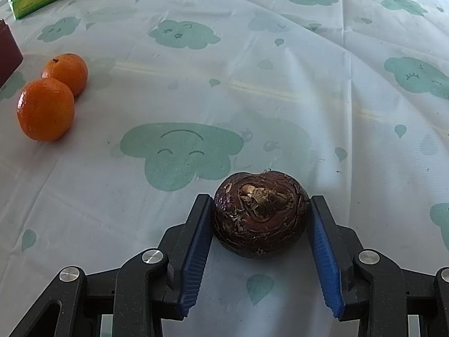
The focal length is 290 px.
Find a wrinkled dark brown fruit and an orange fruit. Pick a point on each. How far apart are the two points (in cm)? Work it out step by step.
Wrinkled dark brown fruit: pixel (261, 211), depth: about 10.3 cm
Orange fruit: pixel (45, 109), depth: about 13.2 cm
Gap across the image: about 13.3 cm
Depth gap = 13.2 - 10.3 = 2.9 cm
Straight-line distance = sqrt(gap across the image^2 + depth gap^2) = sqrt(13.3^2 + 2.9^2) = 13.6 cm
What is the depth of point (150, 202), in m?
0.130
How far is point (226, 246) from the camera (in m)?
0.108
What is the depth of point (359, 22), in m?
0.241
